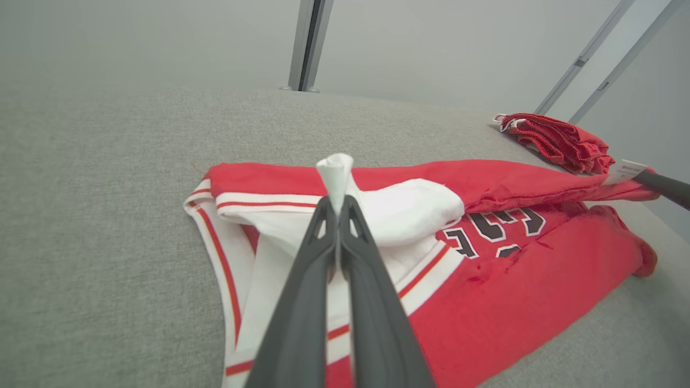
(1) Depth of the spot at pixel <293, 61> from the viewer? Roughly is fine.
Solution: 63cm
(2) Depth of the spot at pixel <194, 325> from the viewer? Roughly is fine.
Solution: 13cm
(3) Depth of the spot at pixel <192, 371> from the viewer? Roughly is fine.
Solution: 12cm
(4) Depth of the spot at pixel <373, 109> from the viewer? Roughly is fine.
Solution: 39cm
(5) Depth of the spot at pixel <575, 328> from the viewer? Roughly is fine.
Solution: 20cm
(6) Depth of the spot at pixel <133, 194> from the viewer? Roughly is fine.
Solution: 17cm
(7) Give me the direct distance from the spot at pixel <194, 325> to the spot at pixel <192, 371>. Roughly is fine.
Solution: 2cm
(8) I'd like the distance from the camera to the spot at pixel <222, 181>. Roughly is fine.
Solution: 17cm
